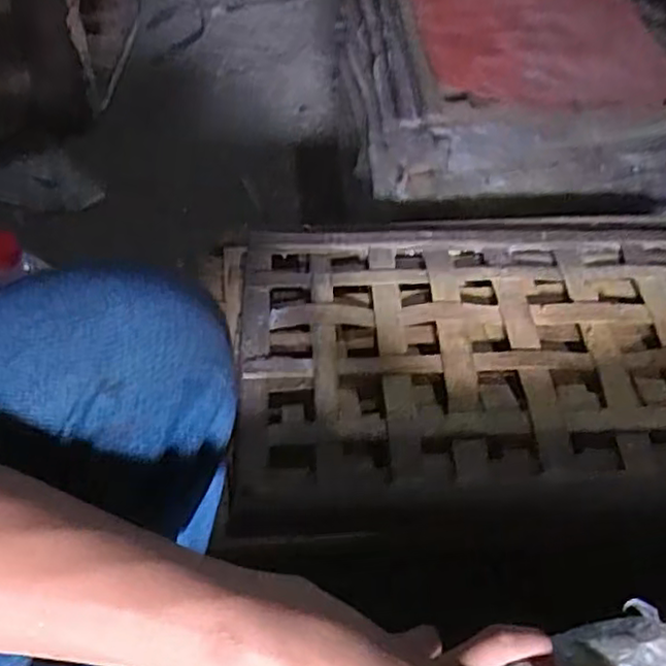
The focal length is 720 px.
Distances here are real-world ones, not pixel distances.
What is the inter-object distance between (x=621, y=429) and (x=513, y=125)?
1.254ft

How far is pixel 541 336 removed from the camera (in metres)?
0.68

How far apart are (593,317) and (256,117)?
35.25 inches

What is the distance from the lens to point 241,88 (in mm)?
1403

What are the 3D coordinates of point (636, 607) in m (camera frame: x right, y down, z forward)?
(0.161, 0.146, 0.370)

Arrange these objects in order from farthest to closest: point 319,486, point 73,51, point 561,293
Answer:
point 73,51, point 561,293, point 319,486

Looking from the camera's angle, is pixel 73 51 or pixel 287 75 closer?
pixel 73 51

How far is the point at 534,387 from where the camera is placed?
0.64 metres

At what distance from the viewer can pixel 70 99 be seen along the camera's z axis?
1277 mm

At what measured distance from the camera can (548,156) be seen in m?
0.86

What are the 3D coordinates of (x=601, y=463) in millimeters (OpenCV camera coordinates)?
(223, 108, 589)

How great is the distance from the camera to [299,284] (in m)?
0.72

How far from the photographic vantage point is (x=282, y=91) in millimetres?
1447

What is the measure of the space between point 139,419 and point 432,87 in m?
0.66

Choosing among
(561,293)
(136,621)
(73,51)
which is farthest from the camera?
(73,51)

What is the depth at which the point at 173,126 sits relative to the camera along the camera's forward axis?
1.36 metres

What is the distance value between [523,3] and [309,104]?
1.710 ft

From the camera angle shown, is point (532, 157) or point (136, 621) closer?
point (136, 621)

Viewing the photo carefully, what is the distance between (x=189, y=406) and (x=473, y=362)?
0.37m

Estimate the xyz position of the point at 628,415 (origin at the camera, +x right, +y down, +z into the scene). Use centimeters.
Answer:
(25.5, 7.2, 61.6)

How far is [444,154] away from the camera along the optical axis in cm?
85.7

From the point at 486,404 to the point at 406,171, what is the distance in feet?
1.20

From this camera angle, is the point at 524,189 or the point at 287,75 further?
the point at 287,75
